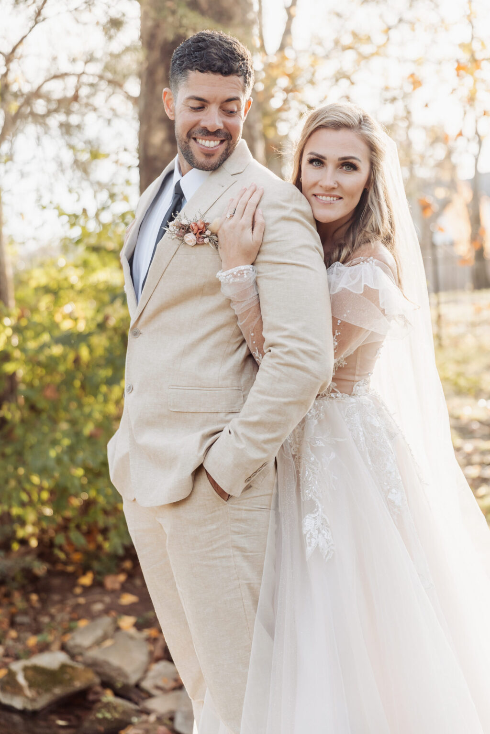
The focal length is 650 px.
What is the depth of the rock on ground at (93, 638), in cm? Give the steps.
Edge pixels: (66, 649), (114, 620)
Real span ≈ 32.5 cm
Span in pixels = √((114 − 66)² + (649 − 620)²) = 56 px
Depth = focal length × real span ÷ span in pixels = 650 × 32.5 ÷ 56 = 377.2 cm
